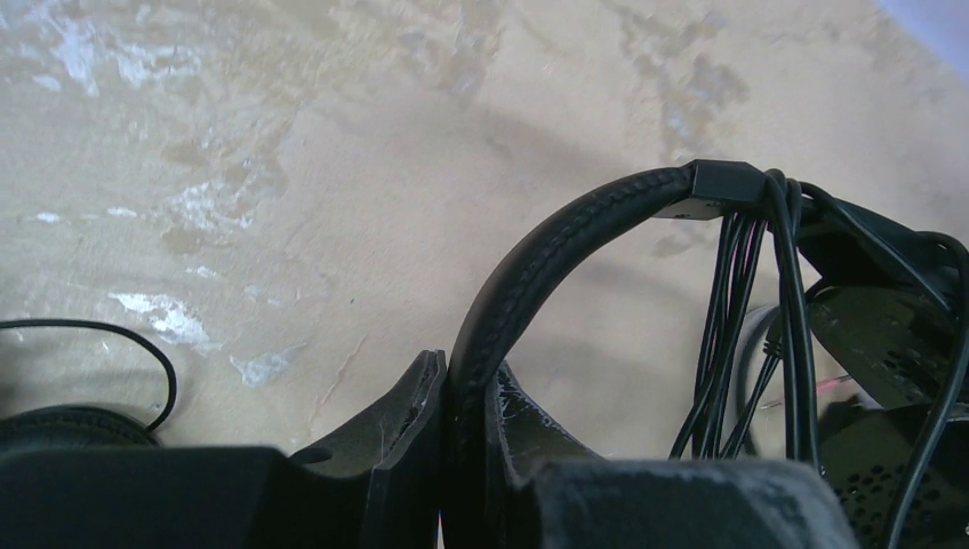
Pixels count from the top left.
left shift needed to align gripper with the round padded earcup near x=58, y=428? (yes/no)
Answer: Yes
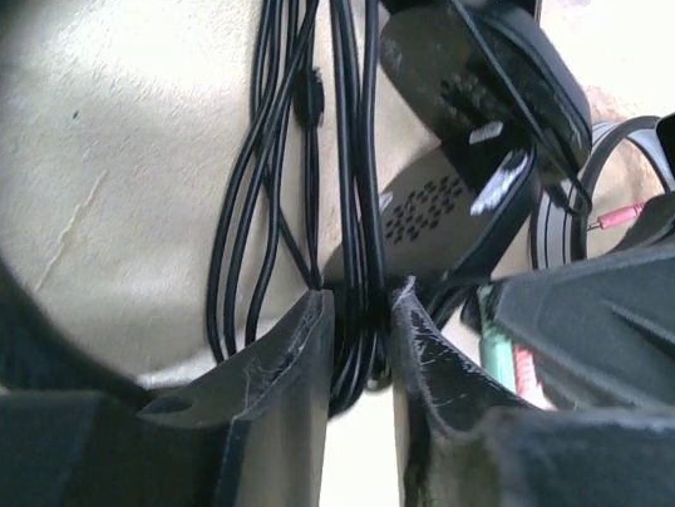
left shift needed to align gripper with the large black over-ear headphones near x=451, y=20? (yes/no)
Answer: No
